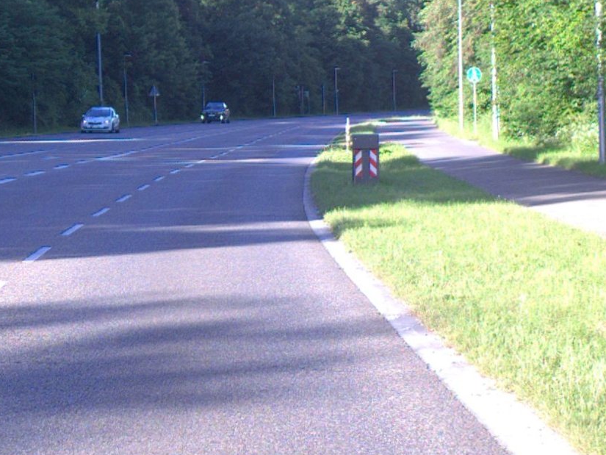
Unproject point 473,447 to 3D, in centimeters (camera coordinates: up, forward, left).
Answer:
(-104, 1215, -81)

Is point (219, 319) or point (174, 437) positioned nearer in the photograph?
point (174, 437)

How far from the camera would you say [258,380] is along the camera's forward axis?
15060 mm

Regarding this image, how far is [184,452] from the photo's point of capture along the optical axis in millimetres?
11703

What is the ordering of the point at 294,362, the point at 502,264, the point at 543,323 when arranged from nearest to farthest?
1. the point at 294,362
2. the point at 543,323
3. the point at 502,264

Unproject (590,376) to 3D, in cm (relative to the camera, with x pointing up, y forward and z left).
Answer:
(-85, 1462, -165)

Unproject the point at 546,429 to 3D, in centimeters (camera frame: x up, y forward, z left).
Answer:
(-102, 1289, -123)

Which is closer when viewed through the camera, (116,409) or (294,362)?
(116,409)

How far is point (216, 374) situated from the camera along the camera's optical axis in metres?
15.2

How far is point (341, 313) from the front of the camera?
65.1 ft

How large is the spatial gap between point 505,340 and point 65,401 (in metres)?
3.83

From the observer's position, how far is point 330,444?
40.0 ft

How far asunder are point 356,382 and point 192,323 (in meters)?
4.01

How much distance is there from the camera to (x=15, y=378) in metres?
14.9

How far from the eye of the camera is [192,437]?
12.2m

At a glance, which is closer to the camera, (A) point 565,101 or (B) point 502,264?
(B) point 502,264

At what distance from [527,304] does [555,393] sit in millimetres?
6099

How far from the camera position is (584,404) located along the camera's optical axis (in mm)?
13120

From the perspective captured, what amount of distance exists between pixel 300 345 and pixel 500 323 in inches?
78.2

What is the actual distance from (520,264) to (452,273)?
1376 millimetres

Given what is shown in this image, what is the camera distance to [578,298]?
67.9ft

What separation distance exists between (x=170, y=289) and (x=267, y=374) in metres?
6.91

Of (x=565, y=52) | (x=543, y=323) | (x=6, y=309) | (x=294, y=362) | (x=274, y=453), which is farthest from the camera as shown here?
(x=565, y=52)
